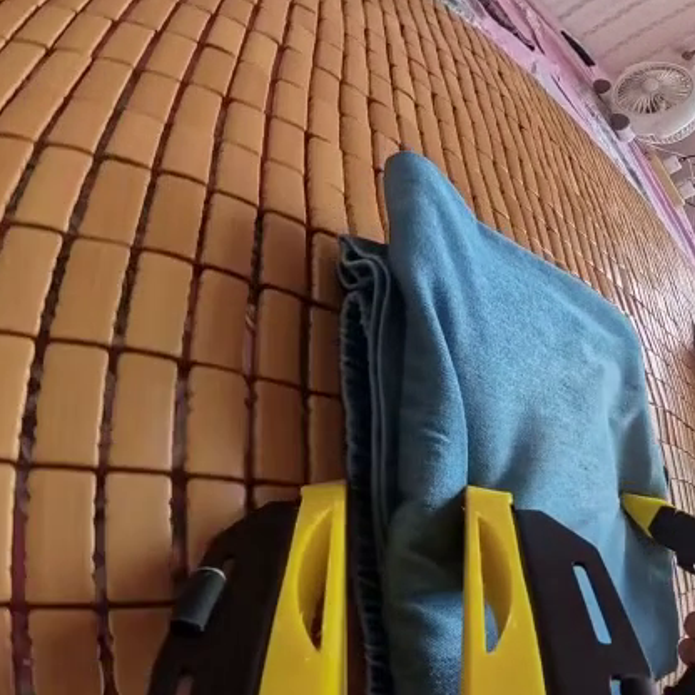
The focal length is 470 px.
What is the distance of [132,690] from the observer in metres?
0.095

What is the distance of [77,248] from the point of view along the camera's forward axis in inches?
5.71

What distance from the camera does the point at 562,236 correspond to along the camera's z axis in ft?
1.382

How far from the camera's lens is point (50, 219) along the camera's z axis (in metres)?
0.144

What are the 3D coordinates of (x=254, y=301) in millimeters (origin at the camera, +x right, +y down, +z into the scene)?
(-34, -18, 175)

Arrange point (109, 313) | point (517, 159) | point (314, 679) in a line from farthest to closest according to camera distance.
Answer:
point (517, 159) → point (109, 313) → point (314, 679)

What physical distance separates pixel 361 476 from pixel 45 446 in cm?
9.7

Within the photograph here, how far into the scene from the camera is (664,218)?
2.966ft

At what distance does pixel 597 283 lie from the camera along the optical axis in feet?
1.432

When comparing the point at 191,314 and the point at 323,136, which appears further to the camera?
the point at 323,136

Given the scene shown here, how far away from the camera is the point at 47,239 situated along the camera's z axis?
0.462 feet

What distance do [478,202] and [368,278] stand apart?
19.3 centimetres

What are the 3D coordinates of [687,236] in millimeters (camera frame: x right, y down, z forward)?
(885, -362, 1075)

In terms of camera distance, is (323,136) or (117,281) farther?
(323,136)

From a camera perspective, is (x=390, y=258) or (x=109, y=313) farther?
(x=390, y=258)

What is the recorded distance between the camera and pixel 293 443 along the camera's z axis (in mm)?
157

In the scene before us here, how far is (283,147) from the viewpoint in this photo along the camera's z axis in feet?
0.741

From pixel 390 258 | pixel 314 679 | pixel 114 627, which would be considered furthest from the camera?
pixel 390 258

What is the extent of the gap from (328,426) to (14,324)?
10.9 centimetres

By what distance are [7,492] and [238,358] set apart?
0.083 metres

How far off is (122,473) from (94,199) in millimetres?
97

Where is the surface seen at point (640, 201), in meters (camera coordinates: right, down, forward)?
(0.535, -0.313, 0.790)

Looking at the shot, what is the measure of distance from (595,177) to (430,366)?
0.601m
